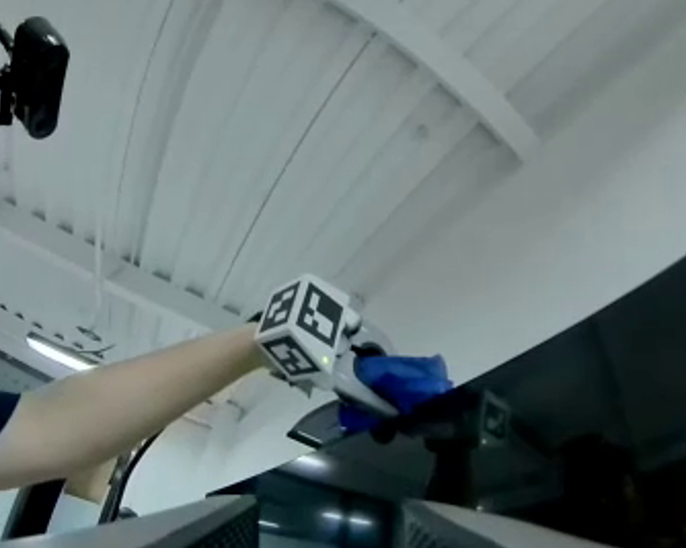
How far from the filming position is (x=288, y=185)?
143.5cm

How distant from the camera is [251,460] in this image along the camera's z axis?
1904mm

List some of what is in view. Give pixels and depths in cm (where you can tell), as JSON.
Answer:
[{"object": "TV screen", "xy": [662, 450]}, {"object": "blue cloth", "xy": [393, 380], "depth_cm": 33.9}]

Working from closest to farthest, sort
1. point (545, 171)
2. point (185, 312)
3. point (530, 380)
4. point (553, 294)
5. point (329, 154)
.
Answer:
point (530, 380)
point (553, 294)
point (545, 171)
point (329, 154)
point (185, 312)

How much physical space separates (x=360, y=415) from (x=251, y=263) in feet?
4.865

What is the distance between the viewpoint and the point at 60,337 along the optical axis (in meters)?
2.343

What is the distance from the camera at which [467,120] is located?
3.983 feet

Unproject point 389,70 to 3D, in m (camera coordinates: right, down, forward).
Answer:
(0.171, -0.771, 1.126)

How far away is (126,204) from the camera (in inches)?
59.59

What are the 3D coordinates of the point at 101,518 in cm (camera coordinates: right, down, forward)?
(-233.4, 216.4, 186.4)

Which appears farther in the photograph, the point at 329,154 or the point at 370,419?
the point at 329,154

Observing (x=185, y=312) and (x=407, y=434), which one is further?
(x=185, y=312)

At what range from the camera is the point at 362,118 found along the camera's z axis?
1241 millimetres

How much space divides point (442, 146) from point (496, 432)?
50.62 inches

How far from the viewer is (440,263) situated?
1275mm

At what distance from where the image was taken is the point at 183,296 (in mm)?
1835

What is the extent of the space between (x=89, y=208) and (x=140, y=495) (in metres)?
2.443

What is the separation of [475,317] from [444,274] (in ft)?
1.002
